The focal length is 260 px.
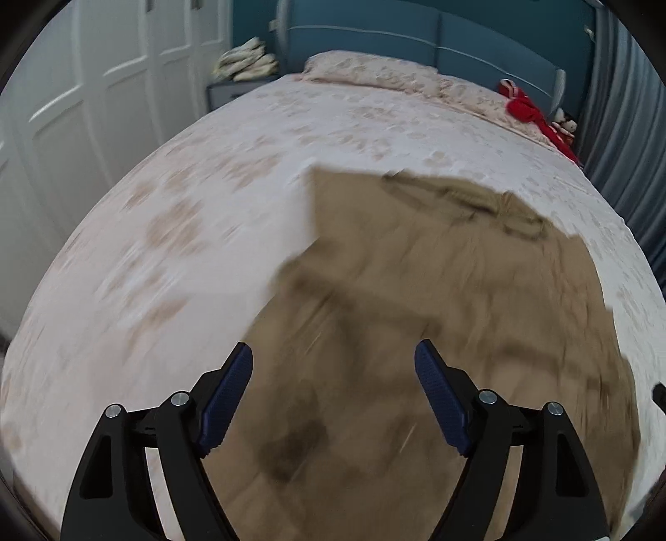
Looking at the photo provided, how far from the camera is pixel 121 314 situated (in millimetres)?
204

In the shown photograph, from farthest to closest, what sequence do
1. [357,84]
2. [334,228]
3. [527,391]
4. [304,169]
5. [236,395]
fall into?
[357,84]
[304,169]
[334,228]
[527,391]
[236,395]

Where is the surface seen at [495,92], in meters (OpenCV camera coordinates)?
(0.884, -1.026, 0.924)

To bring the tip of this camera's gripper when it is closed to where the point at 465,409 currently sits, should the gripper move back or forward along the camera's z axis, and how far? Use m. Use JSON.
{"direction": "back", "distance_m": 0.067}

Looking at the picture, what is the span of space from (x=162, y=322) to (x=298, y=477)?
0.185 m

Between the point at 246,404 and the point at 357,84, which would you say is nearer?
the point at 246,404

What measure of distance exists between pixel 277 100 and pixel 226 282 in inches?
29.13

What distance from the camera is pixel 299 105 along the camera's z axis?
655mm

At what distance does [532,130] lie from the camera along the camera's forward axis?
89.3cm

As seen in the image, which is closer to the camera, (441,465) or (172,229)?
(441,465)

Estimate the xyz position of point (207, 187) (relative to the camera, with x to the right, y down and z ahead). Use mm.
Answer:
(-197, -143, 347)

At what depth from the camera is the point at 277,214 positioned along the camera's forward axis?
0.317m

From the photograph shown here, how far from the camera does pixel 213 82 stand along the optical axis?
117.8 cm

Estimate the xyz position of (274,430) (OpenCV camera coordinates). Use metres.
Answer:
(-0.040, 0.101, 0.149)

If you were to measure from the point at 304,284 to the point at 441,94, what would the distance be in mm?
1242

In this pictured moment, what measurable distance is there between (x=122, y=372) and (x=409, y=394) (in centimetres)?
25.4

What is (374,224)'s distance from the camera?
0.281 m

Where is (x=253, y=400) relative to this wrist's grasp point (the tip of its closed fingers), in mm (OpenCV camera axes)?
(-56, 50, 30)

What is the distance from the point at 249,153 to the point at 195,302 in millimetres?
324

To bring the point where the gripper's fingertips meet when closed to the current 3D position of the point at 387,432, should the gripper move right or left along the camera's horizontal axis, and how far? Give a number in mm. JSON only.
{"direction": "right", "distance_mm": 37}

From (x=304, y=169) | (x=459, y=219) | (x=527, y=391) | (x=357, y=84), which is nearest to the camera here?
(x=527, y=391)

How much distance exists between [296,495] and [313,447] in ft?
0.123

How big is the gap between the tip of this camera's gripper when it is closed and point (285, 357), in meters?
0.067

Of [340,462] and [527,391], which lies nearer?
[340,462]

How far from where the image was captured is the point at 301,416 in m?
0.157

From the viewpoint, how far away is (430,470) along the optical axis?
0.135m

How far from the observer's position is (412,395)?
6.69 inches
